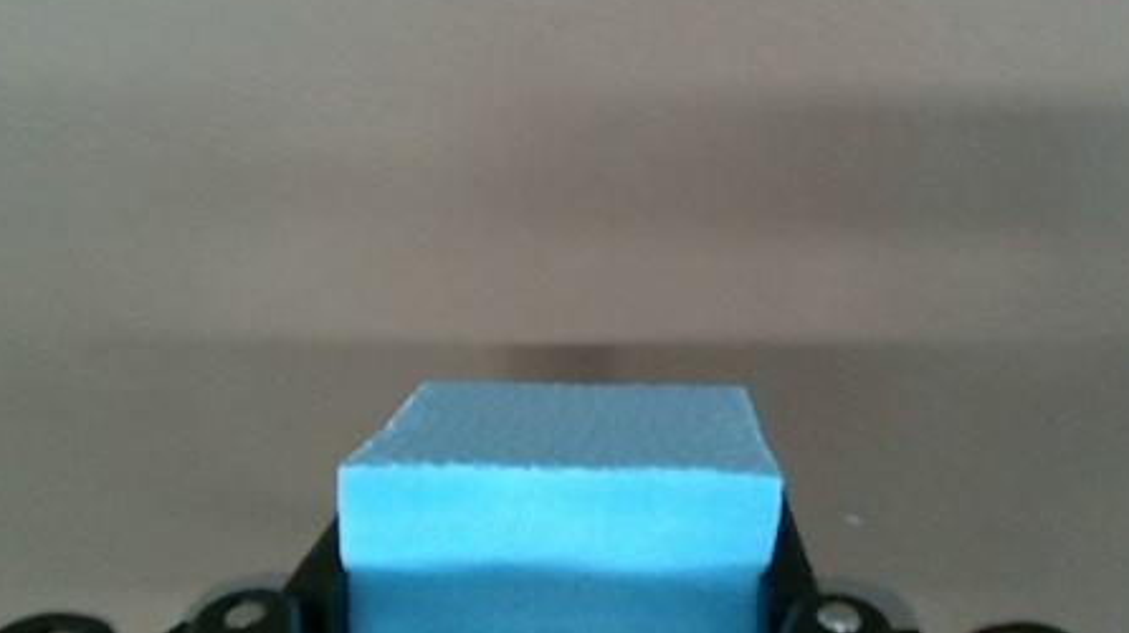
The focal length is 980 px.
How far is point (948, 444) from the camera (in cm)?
23.3
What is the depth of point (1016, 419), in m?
0.232
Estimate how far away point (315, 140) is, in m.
0.214
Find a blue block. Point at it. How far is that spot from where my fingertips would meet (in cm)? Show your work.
Where the fingertips would meet: at (577, 527), depth ≈ 16.4 cm
Blue block: at (553, 545), depth ≈ 12.6 cm
Forward = object depth - fingertip depth = 12.6 - 16.4 = -3.8 cm
Right of the fingertips ≈ -0.1 cm
Down from the fingertips ≈ -1.1 cm
Total distance = sqrt(forward^2 + right^2 + down^2) = sqrt((-3.8)^2 + (-0.1)^2 + (-1.1)^2) = 4.0 cm
